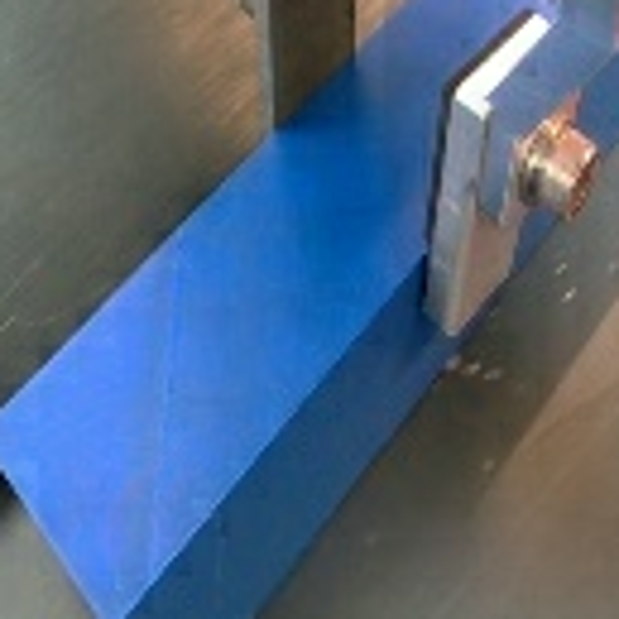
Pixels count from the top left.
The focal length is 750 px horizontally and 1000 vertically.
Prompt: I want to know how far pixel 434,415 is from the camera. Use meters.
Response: Around 0.161 meters

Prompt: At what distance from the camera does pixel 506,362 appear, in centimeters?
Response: Around 16.5 centimeters

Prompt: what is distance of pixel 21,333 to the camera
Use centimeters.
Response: Around 15.9 centimeters

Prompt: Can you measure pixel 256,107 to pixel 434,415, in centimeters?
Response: Around 7.1 centimeters

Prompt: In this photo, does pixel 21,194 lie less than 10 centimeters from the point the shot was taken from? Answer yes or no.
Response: No

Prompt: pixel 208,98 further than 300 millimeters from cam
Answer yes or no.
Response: No

